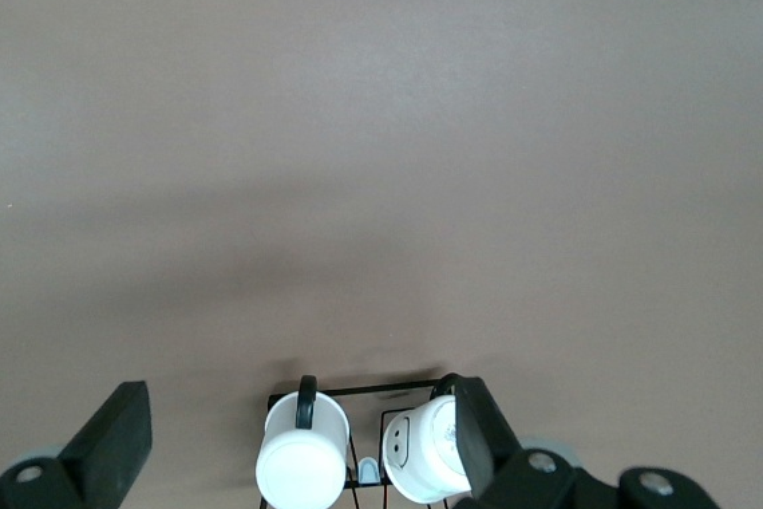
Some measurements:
Q1. What up/down adjustment of the end effector, in its own frame, centers it on the cup at (300, 470)? I need it in metres. Answer in a sentence.
A1. In the end effector frame, the vertical misalignment between the approach axis and the cup at (300, 470) is 0.231 m down.

Q2. how far is the cup at (300, 470) off the gripper centerline, left or right? I need it in metres. Answer in a sentence.
A2. The side offset from the fingertips to the cup at (300, 470) works out to 0.022 m to the left.

Q3. What distance is the cup at (300, 470) from the camera at? I need it in metres. Answer in a sentence.
A3. The camera sees the cup at (300, 470) at a depth of 0.484 m.

